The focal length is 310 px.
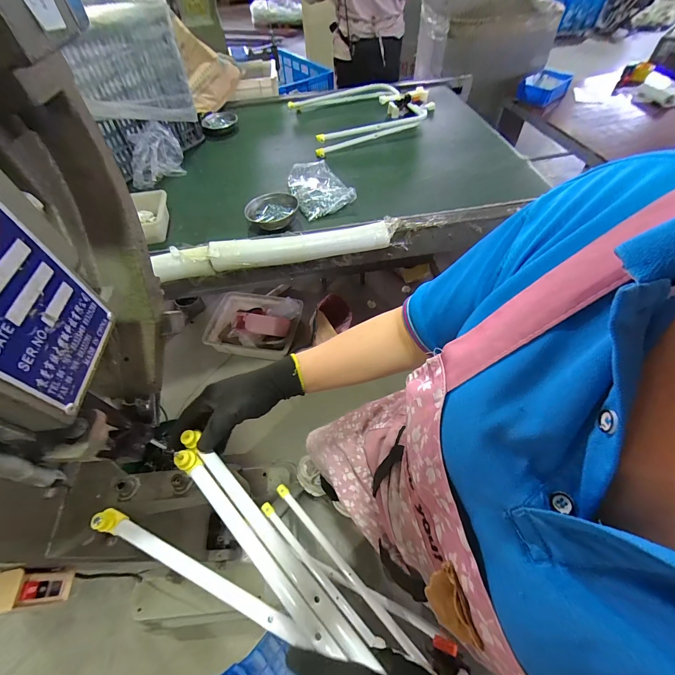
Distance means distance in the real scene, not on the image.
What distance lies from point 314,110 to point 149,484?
1707 millimetres

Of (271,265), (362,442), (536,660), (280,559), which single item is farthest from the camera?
(271,265)

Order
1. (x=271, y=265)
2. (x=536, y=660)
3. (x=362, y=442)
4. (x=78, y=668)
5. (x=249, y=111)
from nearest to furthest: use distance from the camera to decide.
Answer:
(x=536, y=660) → (x=362, y=442) → (x=271, y=265) → (x=78, y=668) → (x=249, y=111)

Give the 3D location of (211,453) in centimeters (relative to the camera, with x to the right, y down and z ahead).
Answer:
(-15.4, 14.2, 38.2)

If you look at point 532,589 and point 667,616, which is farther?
point 532,589

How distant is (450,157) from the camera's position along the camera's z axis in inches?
45.87

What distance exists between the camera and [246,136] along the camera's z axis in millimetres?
1295

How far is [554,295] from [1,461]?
1.070 ft

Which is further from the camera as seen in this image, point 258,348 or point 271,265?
point 258,348

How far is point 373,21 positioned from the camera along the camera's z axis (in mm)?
1821

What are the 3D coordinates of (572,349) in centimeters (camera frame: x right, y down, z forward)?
(13.4, 0.7, 17.8)

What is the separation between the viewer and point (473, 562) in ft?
0.63

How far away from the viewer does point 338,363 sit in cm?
39.3

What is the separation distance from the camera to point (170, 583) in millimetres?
1044

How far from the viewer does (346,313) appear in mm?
1569

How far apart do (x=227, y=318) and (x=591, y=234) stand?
180.3 centimetres

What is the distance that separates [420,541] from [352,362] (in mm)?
198

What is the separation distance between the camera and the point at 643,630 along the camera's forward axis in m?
0.13

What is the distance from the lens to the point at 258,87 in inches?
62.95

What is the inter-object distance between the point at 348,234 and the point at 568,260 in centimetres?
73.1

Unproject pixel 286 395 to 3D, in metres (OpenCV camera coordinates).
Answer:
(-0.067, 0.077, 0.412)

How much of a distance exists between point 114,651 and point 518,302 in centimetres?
157.3

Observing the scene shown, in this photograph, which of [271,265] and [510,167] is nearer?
[271,265]
